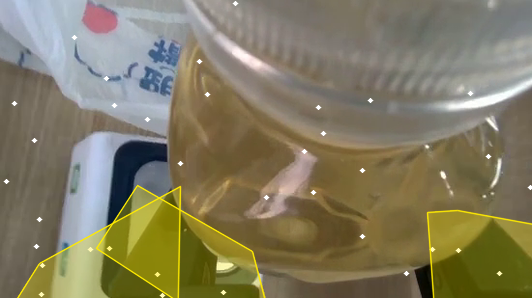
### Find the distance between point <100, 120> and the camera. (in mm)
Point <100, 120> sits about 231 millimetres away.

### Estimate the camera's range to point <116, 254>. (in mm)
I'd say 166 millimetres.

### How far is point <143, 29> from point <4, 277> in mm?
roughly 195 millimetres

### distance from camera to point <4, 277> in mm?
Around 186 millimetres.

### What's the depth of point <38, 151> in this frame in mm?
About 206 millimetres.

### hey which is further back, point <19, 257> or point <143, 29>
My answer is point <143, 29>.

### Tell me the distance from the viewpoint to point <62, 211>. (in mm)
That's 206 millimetres.

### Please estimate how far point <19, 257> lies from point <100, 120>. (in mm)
I get 98 millimetres.

